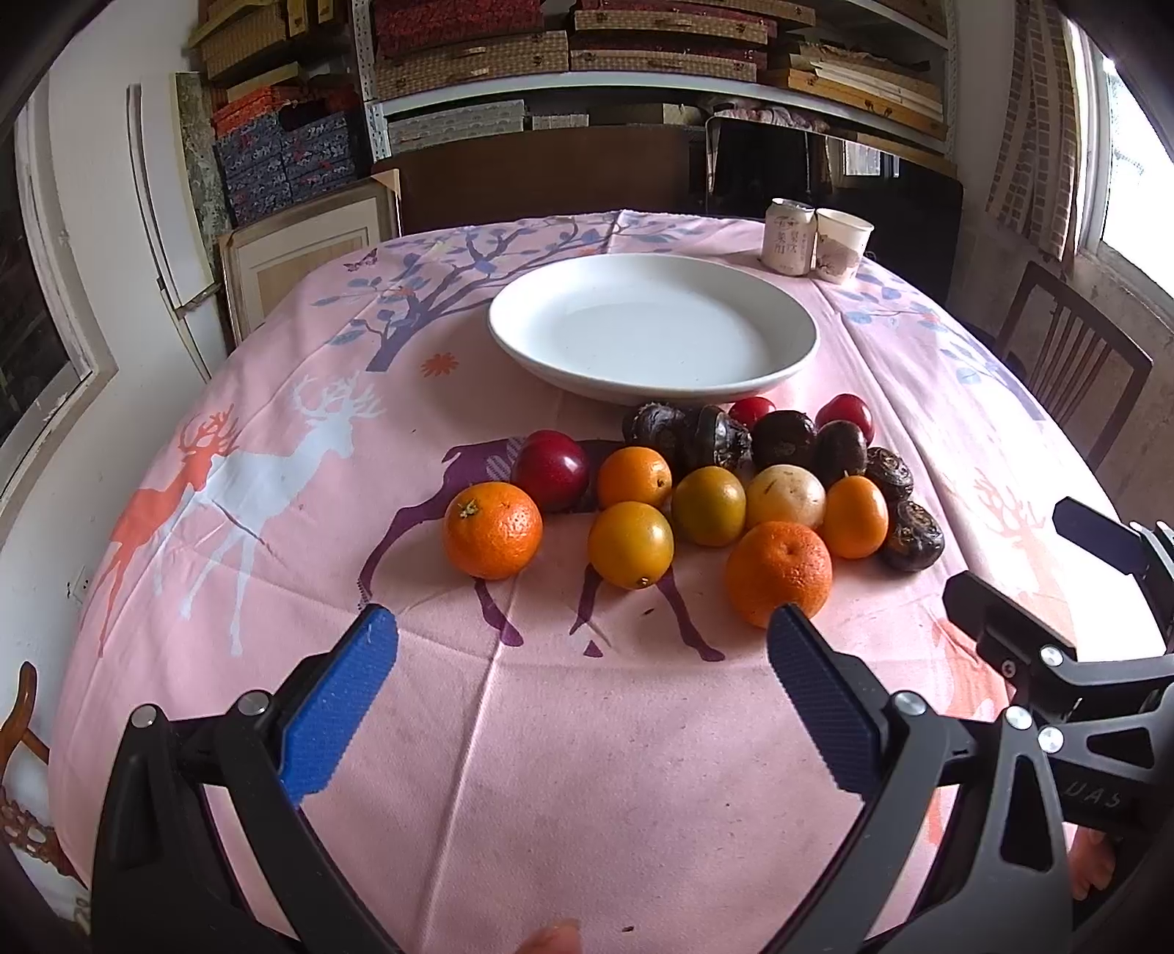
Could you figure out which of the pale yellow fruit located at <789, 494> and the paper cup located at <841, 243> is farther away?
The paper cup, by depth.

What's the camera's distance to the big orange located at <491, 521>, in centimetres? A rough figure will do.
The big orange located at <491, 521> sits about 19 cm away.

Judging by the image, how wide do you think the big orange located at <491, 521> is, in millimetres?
Something like 43 mm.

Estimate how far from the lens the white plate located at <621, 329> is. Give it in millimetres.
I'd say 352 mm.

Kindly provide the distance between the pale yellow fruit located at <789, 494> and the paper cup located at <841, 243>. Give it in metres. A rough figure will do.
My estimate is 0.41 m.

